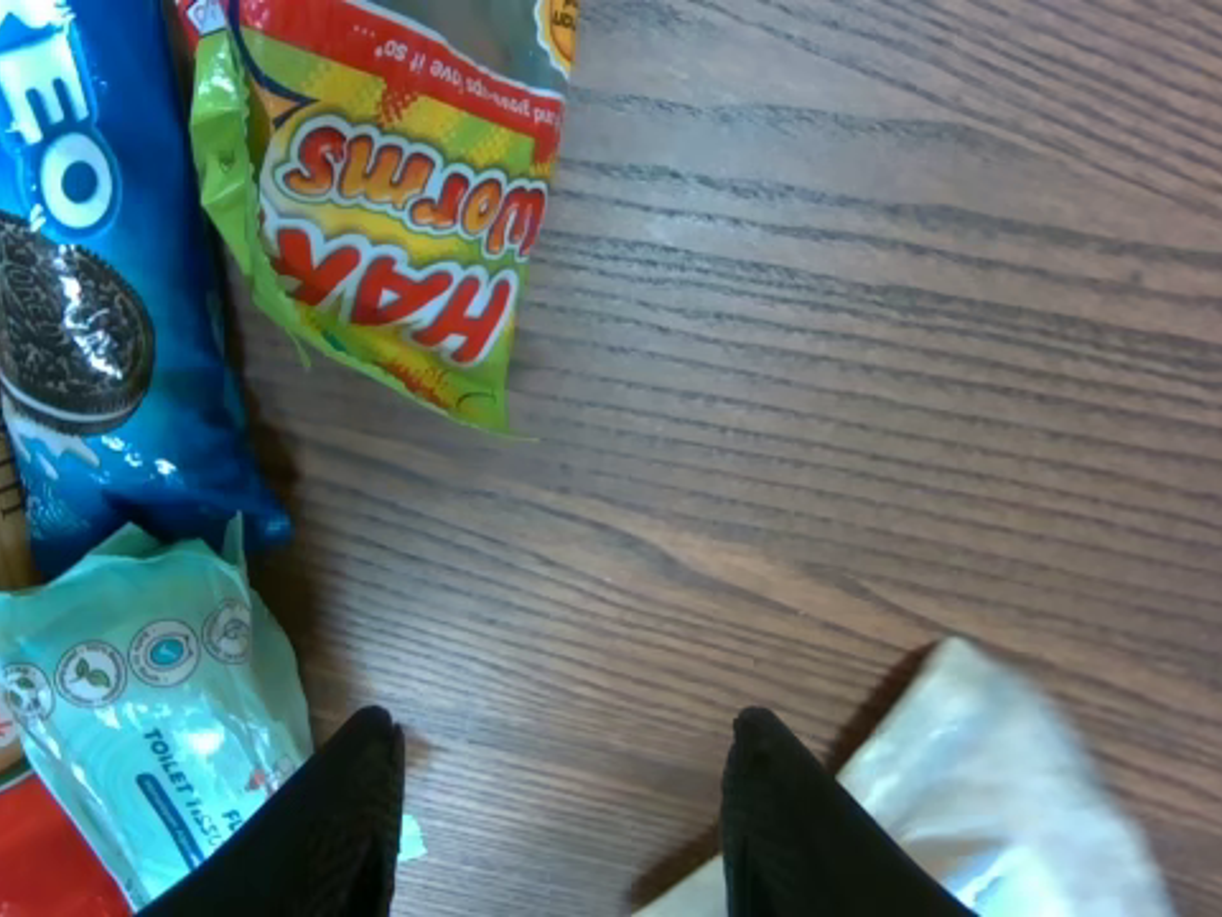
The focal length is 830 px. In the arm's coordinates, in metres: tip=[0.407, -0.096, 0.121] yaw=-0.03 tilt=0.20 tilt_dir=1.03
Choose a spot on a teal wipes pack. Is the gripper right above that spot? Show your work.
Teal wipes pack: pixel (138, 658)
Spot straight below the gripper: (503, 451)
Gap right in the picture ≈ -0.080 m
Gap up in the picture ≈ -0.032 m
Picture right, in the arm's axes = (cos(yaw), sin(yaw)) = (cos(-0.03), sin(-0.03)) = (1.000, -0.030)
Picture up, in the arm's axes = (-sin(yaw), cos(yaw)) = (0.030, 1.000)
Move = gap right · picture right + gap up · picture up = -0.080 · (1.000, -0.030) + (-0.032) · (0.030, 1.000) = (-0.081, -0.030) m
New position = tip + move = (0.407, -0.096) + (-0.081, -0.030) = (0.326, -0.126) m
Distance to move = √((-0.081)² + (-0.030)²) = 0.086 m
Lined up (within 0.02 m)? 0.086 ≥ 0.02, so no
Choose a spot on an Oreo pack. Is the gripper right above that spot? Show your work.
Oreo pack: pixel (44, 72)
Spot straight below the gripper: (503, 451)
Gap right in the picture ≈ -0.087 m
Gap up in the picture ≈ 0.084 m
Picture right, in the arm's axes = (cos(yaw), sin(yaw)) = (cos(-0.03), sin(-0.03)) = (1.000, -0.030)
Picture up, in the arm's axes = (-sin(yaw), cos(yaw)) = (0.030, 1.000)
Move = gap right · picture right + gap up · picture up = -0.087 · (1.000, -0.030) + 0.084 · (0.030, 1.000) = (-0.084, 0.087) m
New position = tip + move = (0.407, -0.096) + (-0.084, 0.087) = (0.323, -0.009) m
Distance to move = √((-0.084)² + 0.087²) = 0.121 m
Lined up (within 0.02 m)? 0.121 ≥ 0.02, so no
